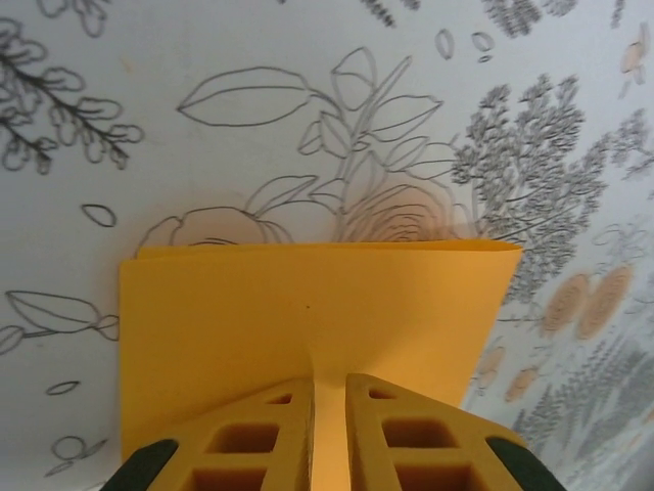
From where this photo was taken, how far away is the spot at column 439, row 236?
(A) 18 centimetres
(B) 10 centimetres
Answer:
B
Depth of the spot at column 441, row 377 from the viewer?
(A) 18 centimetres
(B) 12 centimetres
Answer:
B
Which lies at a shorter distance from the camera: the spot at column 595, row 375 or the paper at column 306, row 306?
(A) the spot at column 595, row 375
(B) the paper at column 306, row 306
Answer:
B
Measure the straight-line distance from the paper at column 306, row 306 to the spot at column 628, row 114.
(A) 12 centimetres
(B) 8 centimetres
Answer:
A
